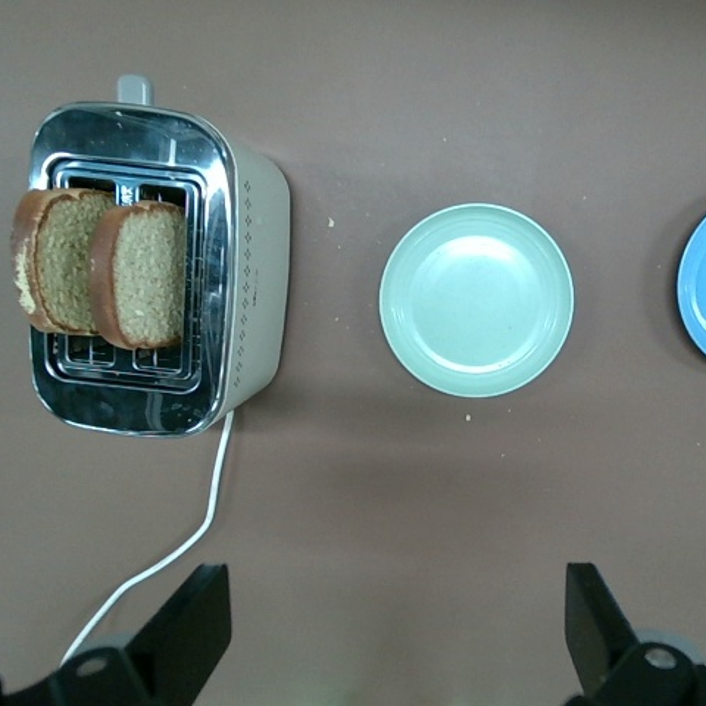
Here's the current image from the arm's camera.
(1) Would the gripper still be short of the bread slice near (x=138, y=243) after advancing 30cm in the direction it points? Return JSON.
Solution: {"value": false}
(2) Relative to where the hand is now, is the bread slice near (x=138, y=243) left or right? Return JSON.
Solution: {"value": "left"}
(3) Forward distance along the tool axis, fingertips to the toaster near (x=134, y=150)? [centimeters] Return JSON.
Solution: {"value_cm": 26}
(4) Left or right of the claw is the toaster near (x=134, y=150)? Return JSON.
Solution: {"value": "left"}
